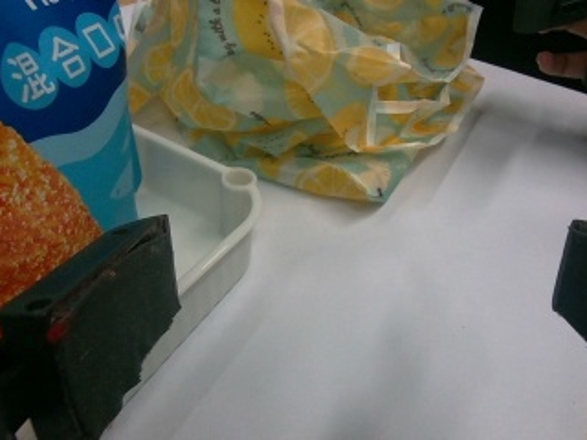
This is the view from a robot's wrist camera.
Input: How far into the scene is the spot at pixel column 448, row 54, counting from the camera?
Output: 31.7 cm
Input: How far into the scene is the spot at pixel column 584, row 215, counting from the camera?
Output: 25.2 cm
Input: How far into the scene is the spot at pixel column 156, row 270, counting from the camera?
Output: 8.1 cm
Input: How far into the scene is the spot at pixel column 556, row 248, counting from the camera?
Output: 22.7 cm
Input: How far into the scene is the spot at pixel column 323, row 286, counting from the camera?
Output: 19.4 cm
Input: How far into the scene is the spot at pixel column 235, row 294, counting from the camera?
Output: 18.8 cm
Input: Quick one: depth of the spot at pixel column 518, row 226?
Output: 23.9 cm
